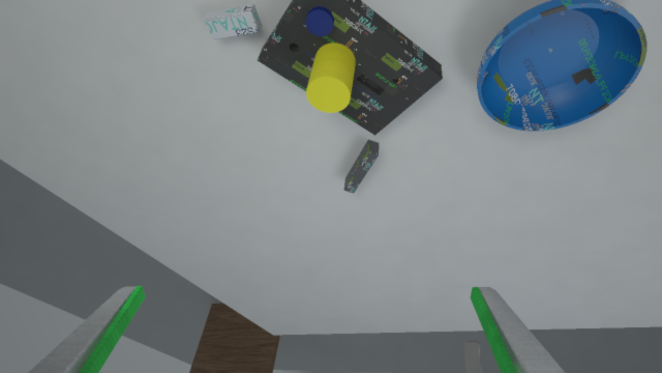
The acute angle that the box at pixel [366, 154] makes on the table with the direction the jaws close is 70 deg.
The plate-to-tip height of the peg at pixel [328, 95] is 5.5 cm.
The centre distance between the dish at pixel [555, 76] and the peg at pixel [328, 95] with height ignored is 20.9 cm.
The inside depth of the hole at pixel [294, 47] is 0.7 cm.
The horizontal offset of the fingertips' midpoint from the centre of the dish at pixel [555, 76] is 21.4 cm.
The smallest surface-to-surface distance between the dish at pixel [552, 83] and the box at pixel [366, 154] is 14.2 cm.
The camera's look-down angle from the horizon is 38 deg.
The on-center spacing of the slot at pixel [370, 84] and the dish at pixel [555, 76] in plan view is 17.4 cm.
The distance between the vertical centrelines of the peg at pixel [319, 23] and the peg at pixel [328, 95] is 4.5 cm.
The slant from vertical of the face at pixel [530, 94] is 53 deg.
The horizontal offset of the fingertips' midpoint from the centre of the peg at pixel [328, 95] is 12.7 cm.
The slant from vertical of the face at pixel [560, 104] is 33 deg.
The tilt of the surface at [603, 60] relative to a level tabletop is 44 deg.
